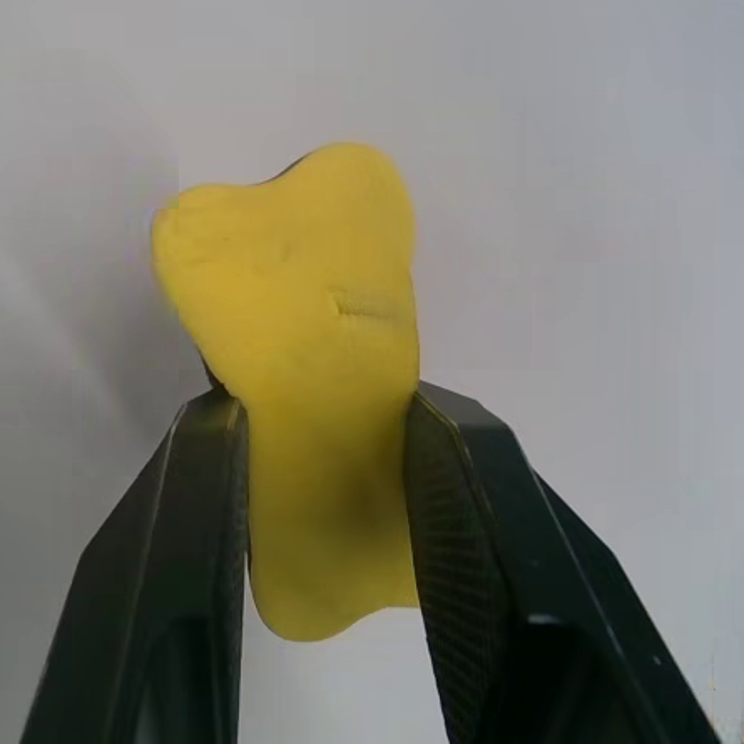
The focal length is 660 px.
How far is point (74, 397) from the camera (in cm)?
13.1
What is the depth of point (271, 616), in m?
0.10
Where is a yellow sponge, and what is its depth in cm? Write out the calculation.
Location: (283, 275)
Opposite edges: (267, 182), (392, 603)
Apparent size = √((392 - 267)² + (603 - 182)²) = 439 px
True size ≈ 6.3 cm
Depth = focal length × true size / apparent size = 660 × 6.3 / 439 = 9.5 cm
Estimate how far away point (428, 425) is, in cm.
8.1
